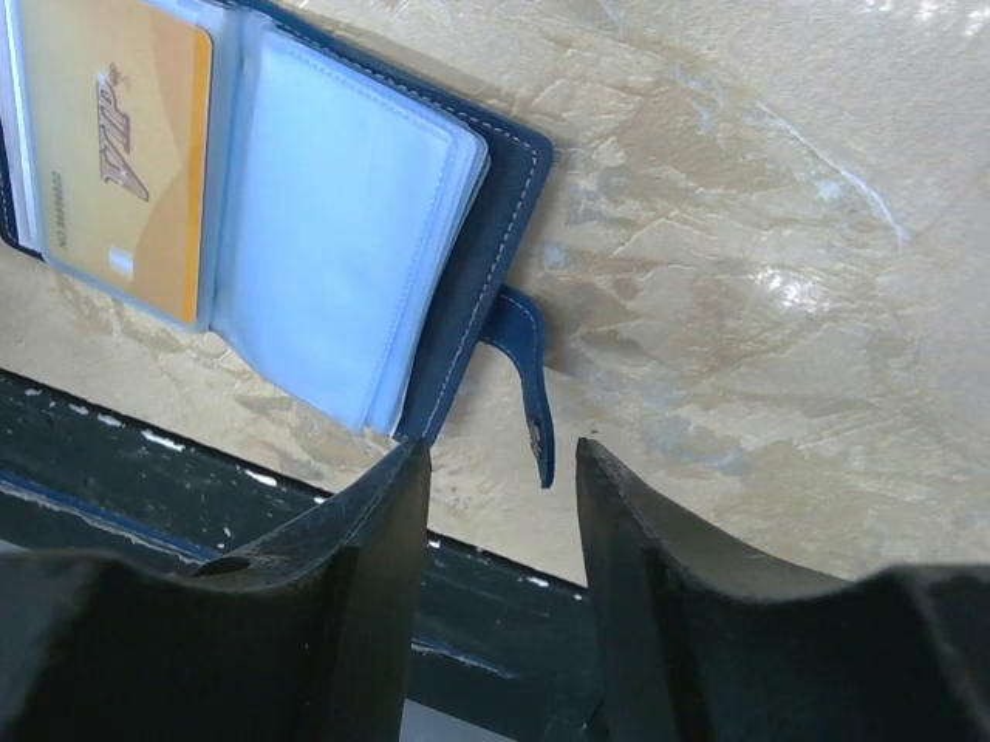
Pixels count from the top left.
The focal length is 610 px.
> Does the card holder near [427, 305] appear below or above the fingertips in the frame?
above
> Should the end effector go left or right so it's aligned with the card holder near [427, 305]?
left
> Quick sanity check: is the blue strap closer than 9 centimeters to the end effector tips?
yes
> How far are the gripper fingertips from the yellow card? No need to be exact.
roughly 13 centimeters
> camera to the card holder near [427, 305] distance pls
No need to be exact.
roughly 16 centimeters
